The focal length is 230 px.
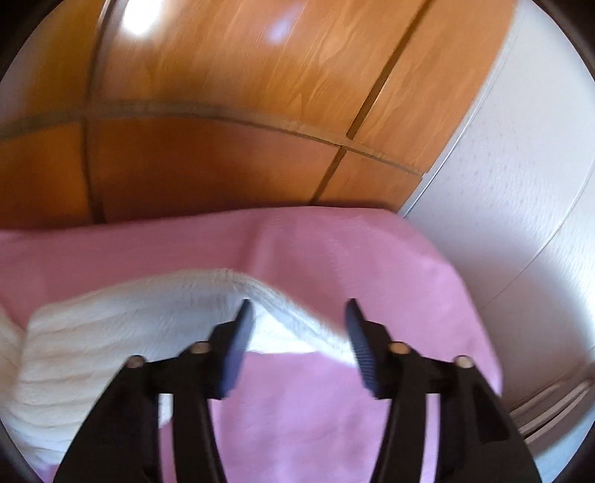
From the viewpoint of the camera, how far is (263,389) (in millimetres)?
163

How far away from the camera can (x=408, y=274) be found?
35.2 cm

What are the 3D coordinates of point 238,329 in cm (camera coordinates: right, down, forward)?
(-2.4, 3.5, 9.0)

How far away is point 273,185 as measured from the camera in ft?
1.198

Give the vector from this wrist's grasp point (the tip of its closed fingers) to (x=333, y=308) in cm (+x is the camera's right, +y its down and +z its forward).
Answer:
(4.2, 3.4, 12.2)

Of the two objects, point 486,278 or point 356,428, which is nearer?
point 356,428

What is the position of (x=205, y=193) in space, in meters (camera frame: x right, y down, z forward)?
(-0.134, -0.079, 0.316)

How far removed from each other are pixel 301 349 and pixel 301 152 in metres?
0.278

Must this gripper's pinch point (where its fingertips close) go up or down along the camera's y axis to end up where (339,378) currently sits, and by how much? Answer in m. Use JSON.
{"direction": "down", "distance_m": 0.096}

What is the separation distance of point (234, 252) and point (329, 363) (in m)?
0.156

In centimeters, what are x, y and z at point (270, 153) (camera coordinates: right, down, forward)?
(-3.8, -13.6, 31.6)

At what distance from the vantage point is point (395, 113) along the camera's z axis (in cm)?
32.9

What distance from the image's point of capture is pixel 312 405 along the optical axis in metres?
0.170

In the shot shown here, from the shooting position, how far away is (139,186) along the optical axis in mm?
252

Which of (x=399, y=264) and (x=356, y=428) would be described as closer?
(x=356, y=428)

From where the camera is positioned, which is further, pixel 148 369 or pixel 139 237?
pixel 139 237

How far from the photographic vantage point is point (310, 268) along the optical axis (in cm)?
27.9

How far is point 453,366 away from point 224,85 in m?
0.311

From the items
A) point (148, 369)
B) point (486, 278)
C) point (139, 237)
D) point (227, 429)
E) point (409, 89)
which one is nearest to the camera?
point (148, 369)

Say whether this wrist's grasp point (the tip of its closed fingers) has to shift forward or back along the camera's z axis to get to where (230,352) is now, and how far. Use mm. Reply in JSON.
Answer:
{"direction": "back", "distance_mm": 53}

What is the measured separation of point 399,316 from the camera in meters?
0.284

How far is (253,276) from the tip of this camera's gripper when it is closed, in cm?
11.5

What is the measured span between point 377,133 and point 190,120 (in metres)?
0.306

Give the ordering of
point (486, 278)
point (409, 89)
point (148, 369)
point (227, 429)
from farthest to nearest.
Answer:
point (486, 278) → point (409, 89) → point (227, 429) → point (148, 369)

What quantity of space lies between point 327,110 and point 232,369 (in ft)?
1.090

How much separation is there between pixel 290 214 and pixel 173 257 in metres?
0.179

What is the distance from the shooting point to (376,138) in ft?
1.198
